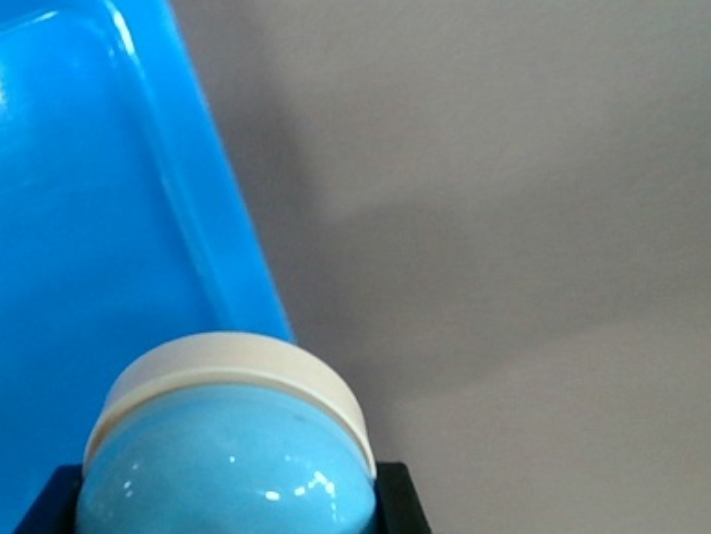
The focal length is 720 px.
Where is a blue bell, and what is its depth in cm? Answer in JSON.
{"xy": [229, 529], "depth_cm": 11.8}
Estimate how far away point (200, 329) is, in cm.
23.0
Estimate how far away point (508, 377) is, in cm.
23.3
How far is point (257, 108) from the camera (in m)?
0.210
